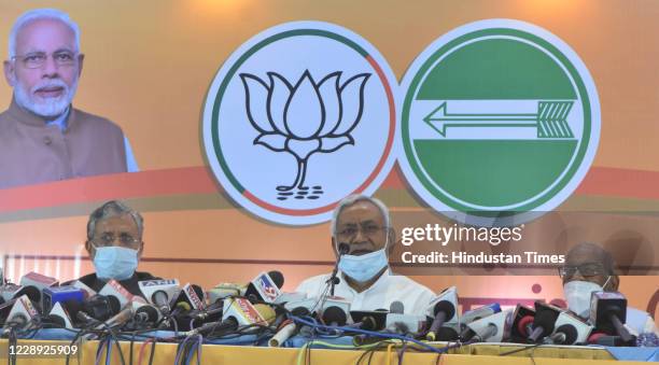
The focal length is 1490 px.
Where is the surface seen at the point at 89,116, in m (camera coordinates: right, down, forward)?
(-1.55, -0.43, 9.68)

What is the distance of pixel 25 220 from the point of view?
9594 mm

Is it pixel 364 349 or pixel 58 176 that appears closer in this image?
pixel 364 349

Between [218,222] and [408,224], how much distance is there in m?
1.22

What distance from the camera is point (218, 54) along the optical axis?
934 cm

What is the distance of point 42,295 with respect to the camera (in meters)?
5.16

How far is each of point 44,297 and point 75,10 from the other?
16.3 feet

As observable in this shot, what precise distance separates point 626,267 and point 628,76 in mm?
1107

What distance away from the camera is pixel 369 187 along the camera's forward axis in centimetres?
887

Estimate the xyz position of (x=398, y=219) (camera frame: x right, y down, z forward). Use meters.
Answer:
(0.41, 0.21, 8.77)

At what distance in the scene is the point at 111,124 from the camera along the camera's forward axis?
9.59 m

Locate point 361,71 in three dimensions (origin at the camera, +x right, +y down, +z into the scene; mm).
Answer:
(192, -669, 9016)

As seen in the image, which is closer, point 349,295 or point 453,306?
point 453,306

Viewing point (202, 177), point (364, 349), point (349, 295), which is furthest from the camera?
point (202, 177)

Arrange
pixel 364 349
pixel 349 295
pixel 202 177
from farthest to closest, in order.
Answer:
pixel 202 177
pixel 349 295
pixel 364 349

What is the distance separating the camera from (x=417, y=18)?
9031mm

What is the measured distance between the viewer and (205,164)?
9.23m

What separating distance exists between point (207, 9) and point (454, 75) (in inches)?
67.1

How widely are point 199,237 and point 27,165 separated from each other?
1.35m

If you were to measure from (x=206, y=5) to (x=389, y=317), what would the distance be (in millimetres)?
5277

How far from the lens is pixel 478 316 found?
4566 mm

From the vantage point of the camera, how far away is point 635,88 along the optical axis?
8570mm

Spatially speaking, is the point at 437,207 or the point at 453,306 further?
the point at 437,207
